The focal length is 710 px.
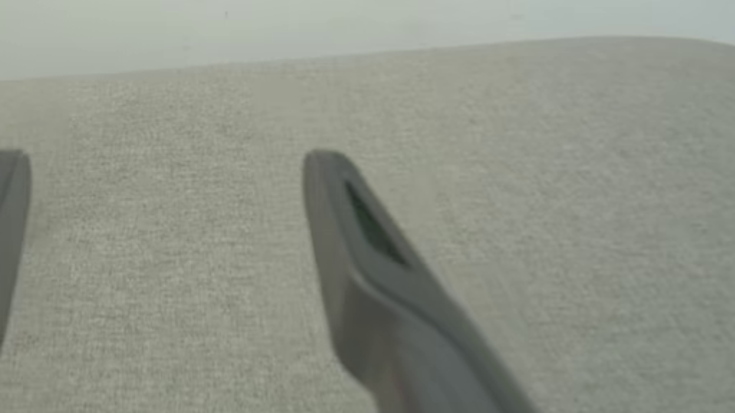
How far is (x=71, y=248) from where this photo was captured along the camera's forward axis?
275 millimetres

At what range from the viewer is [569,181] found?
1.130 feet

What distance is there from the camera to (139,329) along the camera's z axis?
248 mm

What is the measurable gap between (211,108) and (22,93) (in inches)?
4.86

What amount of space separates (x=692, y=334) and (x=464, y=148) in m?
0.12

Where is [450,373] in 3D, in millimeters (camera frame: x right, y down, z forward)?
(8, 17, 78)

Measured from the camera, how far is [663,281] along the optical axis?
0.30m

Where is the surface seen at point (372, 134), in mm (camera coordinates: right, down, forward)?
(2, -36, 363)

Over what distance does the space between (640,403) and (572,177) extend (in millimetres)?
117

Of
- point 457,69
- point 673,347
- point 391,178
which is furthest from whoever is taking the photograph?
point 457,69

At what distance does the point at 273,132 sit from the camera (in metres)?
0.36

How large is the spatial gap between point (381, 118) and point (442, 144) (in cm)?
3.6

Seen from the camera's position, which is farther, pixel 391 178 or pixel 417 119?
pixel 417 119

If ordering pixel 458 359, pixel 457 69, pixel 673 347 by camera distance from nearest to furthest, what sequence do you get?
1. pixel 458 359
2. pixel 673 347
3. pixel 457 69

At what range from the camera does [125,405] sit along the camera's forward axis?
225 millimetres

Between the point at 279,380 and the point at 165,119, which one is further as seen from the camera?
the point at 165,119

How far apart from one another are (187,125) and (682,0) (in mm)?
475

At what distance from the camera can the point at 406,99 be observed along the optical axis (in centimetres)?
39.4

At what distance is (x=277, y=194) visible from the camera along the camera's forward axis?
317 mm

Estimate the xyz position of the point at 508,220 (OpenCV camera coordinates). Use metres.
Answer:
(0.055, 0.005, 0.318)

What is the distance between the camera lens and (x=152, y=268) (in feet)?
0.89

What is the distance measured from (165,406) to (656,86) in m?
0.32

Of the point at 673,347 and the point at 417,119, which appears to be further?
the point at 417,119
